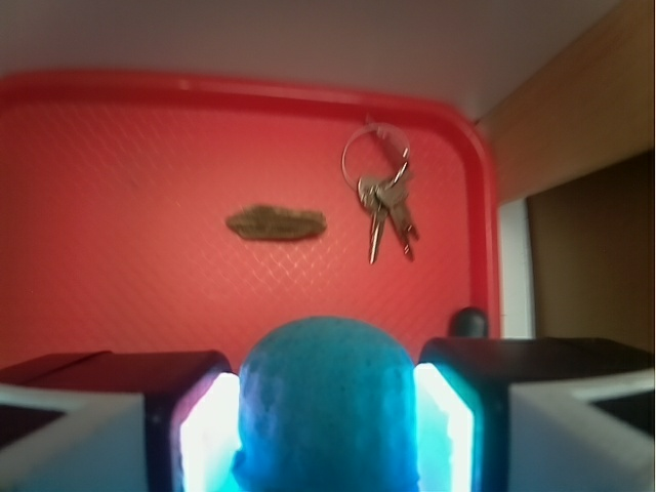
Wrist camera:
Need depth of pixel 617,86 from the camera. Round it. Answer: The depth is 6 inches.
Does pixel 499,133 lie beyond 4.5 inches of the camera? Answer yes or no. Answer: Yes.
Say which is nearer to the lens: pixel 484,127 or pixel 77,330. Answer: Looks like pixel 77,330.
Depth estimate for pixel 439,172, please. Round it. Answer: Approximately 11 inches.
